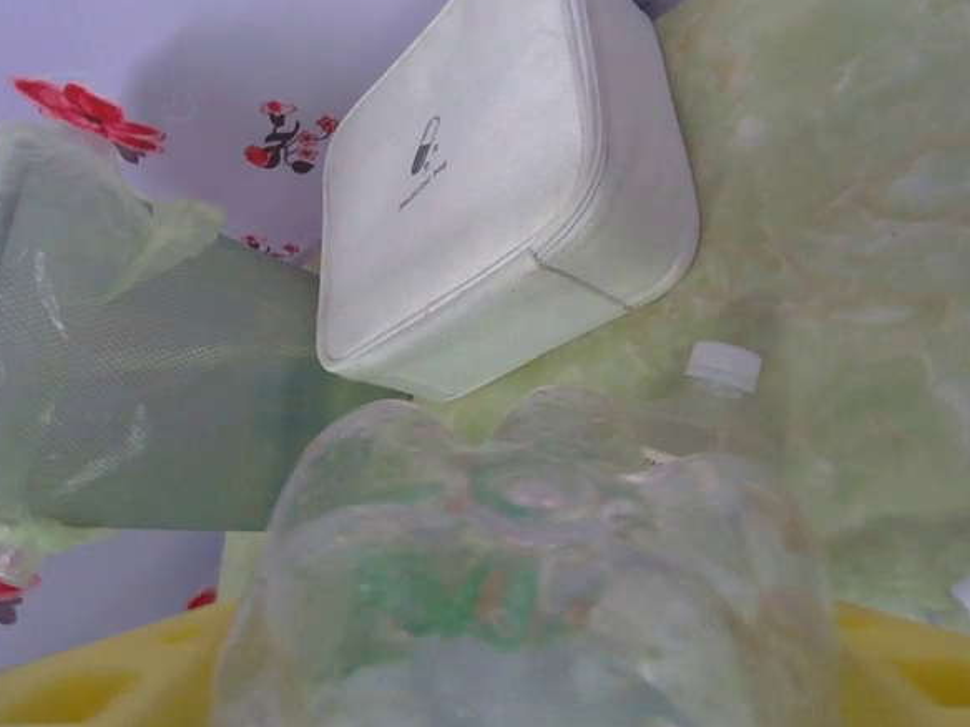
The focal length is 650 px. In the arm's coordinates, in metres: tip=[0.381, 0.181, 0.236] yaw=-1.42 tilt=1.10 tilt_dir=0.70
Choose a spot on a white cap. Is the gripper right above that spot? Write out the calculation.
White cap: at (728, 364)
Spot straight below the gripper: (956, 640)
Gap right in the picture: about -0.044 m
Gap up in the picture: about 0.112 m
Picture right, in the arm's axes = (cos(yaw), sin(yaw)) = (cos(-1.42), sin(-1.42)) = (0.150, -0.989)
Picture up, in the arm's axes = (-sin(yaw), cos(yaw)) = (0.989, 0.150)
Move = gap right * picture right + gap up * picture up = -0.044 * (0.150, -0.989) + 0.112 * (0.989, 0.150) = (0.104, 0.060) m
Target = tip + move = (0.381, 0.181) + (0.104, 0.060) = (0.485, 0.241) m
Length of the move = sqrt(0.104^2 + 0.060^2) = 0.120 m
Lined up (within 0.02 m)? 0.120 >= 0.02, so no
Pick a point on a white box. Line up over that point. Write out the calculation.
White box: at (510, 196)
Spot straight below the gripper: (956, 640)
Gap right in the picture: about -0.114 m
Gap up in the picture: about 0.215 m
Picture right, in the arm's axes = (cos(yaw), sin(yaw)) = (cos(-1.42), sin(-1.42)) = (0.150, -0.989)
Picture up, in the arm's axes = (-sin(yaw), cos(yaw)) = (0.989, 0.150)
Move = gap right * picture right + gap up * picture up = -0.114 * (0.150, -0.989) + 0.215 * (0.989, 0.150) = (0.196, 0.145) m
Target = tip + move = (0.381, 0.181) + (0.196, 0.145) = (0.577, 0.326) m
Length of the move = sqrt(0.196^2 + 0.145^2) = 0.244 m
Already lined up (within 0.02 m)? 0.244 >= 0.02, so no
